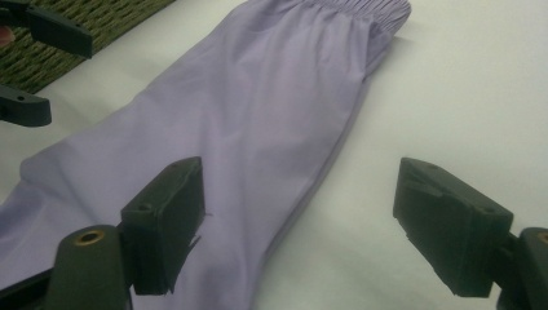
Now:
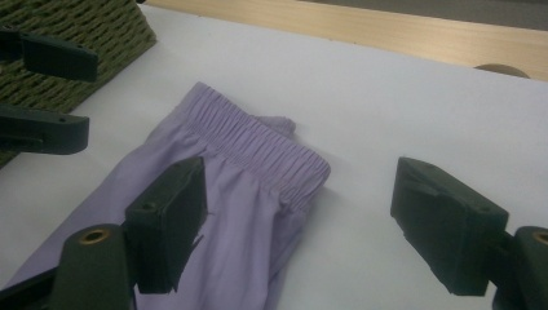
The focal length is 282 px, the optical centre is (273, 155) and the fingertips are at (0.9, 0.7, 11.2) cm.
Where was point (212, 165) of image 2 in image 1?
[309, 13]
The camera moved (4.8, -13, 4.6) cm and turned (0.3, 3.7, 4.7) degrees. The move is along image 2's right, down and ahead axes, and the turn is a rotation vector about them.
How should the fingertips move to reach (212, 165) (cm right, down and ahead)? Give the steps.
Same point in image 1: (309, 13)
Lens distortion: small
Corrected for the turn = (309, 13) rotated by (-0.3, -3.7, -4.7) degrees = (279, 14)
Disparity in y = 14 - 165 = -151 px
Pixels from centre = 14 - 155 = -141 px
Depth = (focal length * move down - pixels from centre * move ahead) / disparity = (282 * (-13) - (-141) * 4.6) / (-151) = (-3666 - (-648.6)) / (-151) = -3017.4 / (-151) = 20.0 cm
Right of the camera = (x - centre x) * depth / focal length = (212 - 273) * 20.0 / 282 = -4.3 cm
Down from the camera = (y - centre y) * depth / focal length = (165 - 155) * 20.0 / 282 = 0.7 cm
From the fingertips = (right, down, depth) - fingertips = (-4.3, 0.7, 20.0) - (0.9, 0.7, 11.2) = (-5.2, 0.0, 8.8) cm
Between the fingers? no
